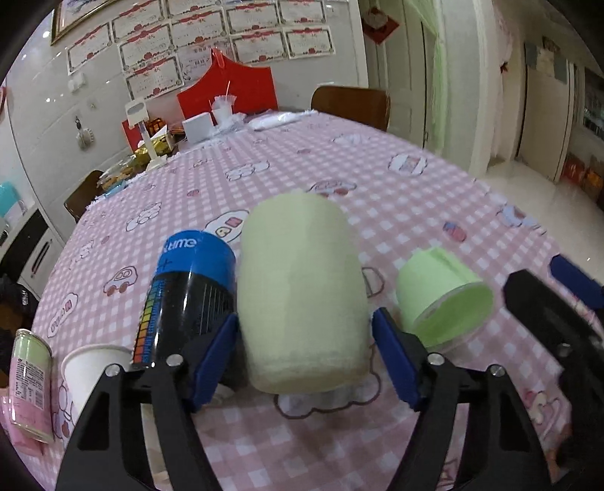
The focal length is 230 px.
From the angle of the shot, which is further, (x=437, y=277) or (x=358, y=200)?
(x=358, y=200)

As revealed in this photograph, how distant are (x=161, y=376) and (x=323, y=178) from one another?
305 millimetres

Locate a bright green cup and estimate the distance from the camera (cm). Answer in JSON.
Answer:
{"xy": [442, 298], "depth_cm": 10.0}

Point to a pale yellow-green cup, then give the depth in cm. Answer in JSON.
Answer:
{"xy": [302, 295], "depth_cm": 9.9}

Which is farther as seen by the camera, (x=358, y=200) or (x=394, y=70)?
(x=394, y=70)

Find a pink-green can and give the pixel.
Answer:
[30,382]

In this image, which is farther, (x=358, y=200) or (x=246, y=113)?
(x=246, y=113)

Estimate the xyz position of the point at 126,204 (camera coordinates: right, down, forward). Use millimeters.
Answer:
(-403, -111, 407)

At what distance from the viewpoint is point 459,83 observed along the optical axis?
1.195m

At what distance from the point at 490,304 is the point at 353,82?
146.5cm

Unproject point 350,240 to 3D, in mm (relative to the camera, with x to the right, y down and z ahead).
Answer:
(27, -7, 133)

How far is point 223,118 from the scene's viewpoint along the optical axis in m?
0.665

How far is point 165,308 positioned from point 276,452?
10.8 cm

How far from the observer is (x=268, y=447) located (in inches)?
4.08

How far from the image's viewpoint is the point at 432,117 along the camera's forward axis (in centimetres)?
154.0

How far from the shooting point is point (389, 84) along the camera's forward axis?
1.618 metres

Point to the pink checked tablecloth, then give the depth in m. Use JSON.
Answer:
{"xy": [340, 170], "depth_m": 0.329}

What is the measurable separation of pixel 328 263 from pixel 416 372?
0.207ft

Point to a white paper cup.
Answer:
[91, 370]

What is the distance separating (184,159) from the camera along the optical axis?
1.744ft

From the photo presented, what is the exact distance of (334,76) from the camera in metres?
1.049

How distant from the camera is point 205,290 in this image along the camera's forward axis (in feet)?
0.433
